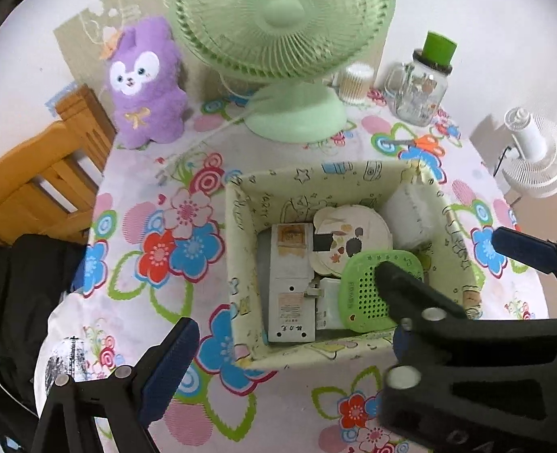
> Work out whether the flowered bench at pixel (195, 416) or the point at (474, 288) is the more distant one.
The flowered bench at pixel (195, 416) is deeper.
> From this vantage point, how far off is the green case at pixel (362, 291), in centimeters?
It's about 19.2 centimeters away.
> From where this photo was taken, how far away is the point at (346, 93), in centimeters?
Around 40.5 centimeters.
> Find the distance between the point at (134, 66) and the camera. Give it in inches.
I'd estimate 10.5 inches.
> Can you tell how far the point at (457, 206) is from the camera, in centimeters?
I'd estimate 30.3 centimeters.
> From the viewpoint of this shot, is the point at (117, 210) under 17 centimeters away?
no
